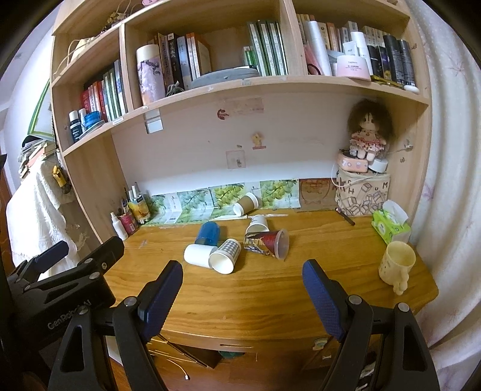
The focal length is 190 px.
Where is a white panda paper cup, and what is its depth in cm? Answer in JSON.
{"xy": [222, 260], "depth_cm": 46.8}
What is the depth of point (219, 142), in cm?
64.9
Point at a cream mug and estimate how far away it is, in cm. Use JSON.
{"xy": [391, 275], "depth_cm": 31.7}
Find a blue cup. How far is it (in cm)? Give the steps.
Pixel: (209, 232)
Edge pixels: (198, 232), (219, 234)
Size in the image = √((219 − 198)² + (234 − 232)²) = 21 px
Physical size ≈ 6.5 cm
Distance from the camera = focal length × physical size ÷ size in the image = 190 × 6.5 ÷ 21 = 58.8 cm
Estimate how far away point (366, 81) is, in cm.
25.6
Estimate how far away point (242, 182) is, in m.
0.727
